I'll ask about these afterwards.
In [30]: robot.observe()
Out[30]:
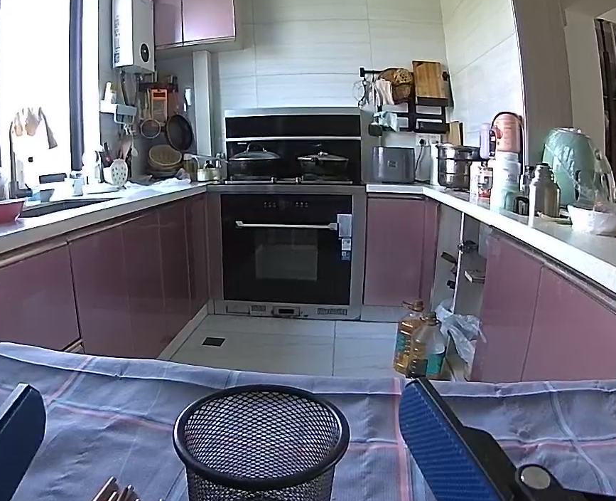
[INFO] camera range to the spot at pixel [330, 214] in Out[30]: 2.41m
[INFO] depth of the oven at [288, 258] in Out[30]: 2.49m
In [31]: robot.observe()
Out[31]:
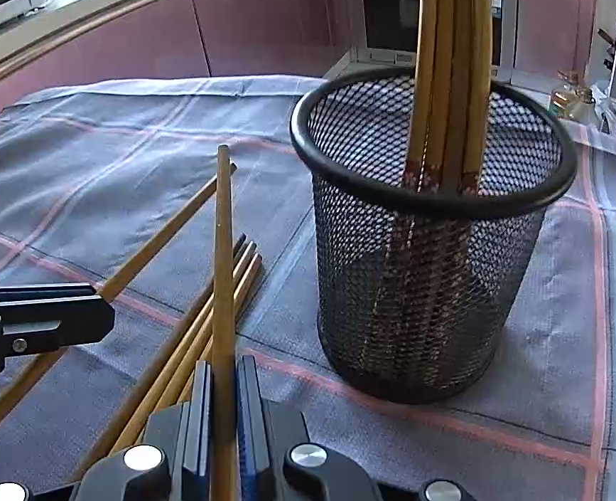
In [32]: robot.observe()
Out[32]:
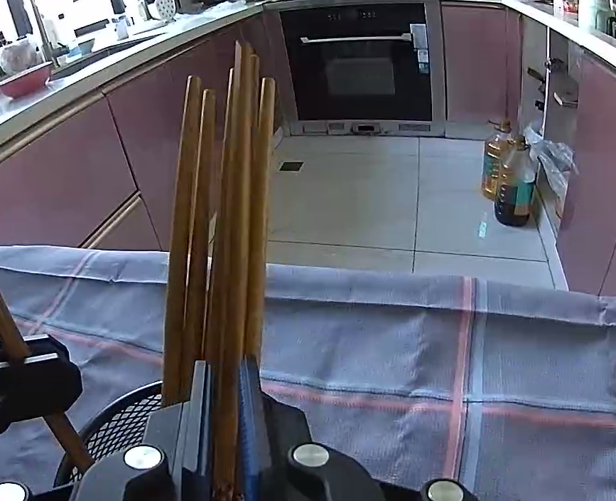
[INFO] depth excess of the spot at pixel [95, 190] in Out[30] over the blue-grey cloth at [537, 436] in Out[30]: 1.72m
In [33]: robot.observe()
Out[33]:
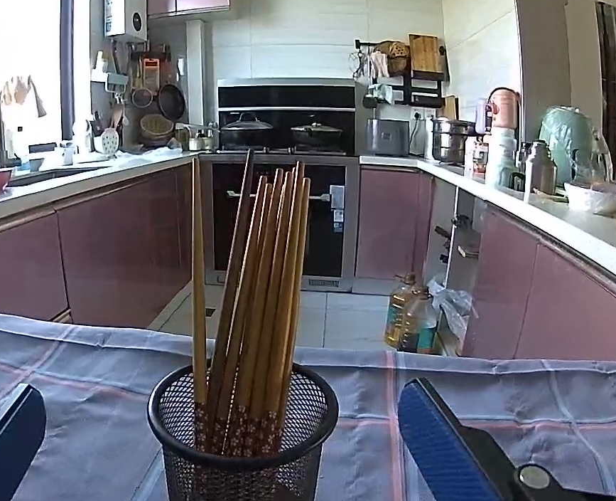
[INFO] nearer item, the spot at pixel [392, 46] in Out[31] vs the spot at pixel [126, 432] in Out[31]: the spot at pixel [126, 432] in Out[31]
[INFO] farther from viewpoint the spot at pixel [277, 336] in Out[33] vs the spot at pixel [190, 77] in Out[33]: the spot at pixel [190, 77] in Out[33]
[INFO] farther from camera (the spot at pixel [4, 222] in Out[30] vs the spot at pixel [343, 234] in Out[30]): the spot at pixel [343, 234] in Out[30]
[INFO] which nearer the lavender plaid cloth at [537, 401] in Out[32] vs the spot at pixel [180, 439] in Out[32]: the spot at pixel [180, 439] in Out[32]
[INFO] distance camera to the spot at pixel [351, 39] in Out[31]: 2.23m
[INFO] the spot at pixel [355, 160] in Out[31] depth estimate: 0.16m
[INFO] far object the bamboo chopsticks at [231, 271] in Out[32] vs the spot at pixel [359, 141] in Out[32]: the spot at pixel [359, 141] in Out[32]
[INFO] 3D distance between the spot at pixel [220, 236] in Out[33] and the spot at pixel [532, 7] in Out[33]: 2.03m
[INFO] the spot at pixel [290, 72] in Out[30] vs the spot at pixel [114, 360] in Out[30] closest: the spot at pixel [114, 360] in Out[30]
